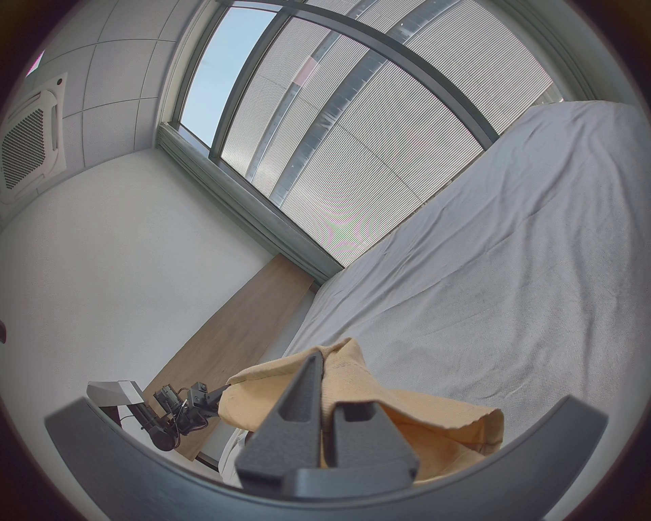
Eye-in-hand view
Check which of the spot at x=242, y=357 and the spot at x=183, y=260 is farther from the camera. -> spot at x=183, y=260
Is it the case that the spot at x=417, y=318 lies farther from the camera than the spot at x=220, y=350? (Y/N) -> N
The spot at x=170, y=307 vs the spot at x=229, y=277, which is nearer the lens? -> spot at x=170, y=307
what is distance of the spot at x=247, y=290 to the camera
Report lengths in m. Digits only. -> 1.157
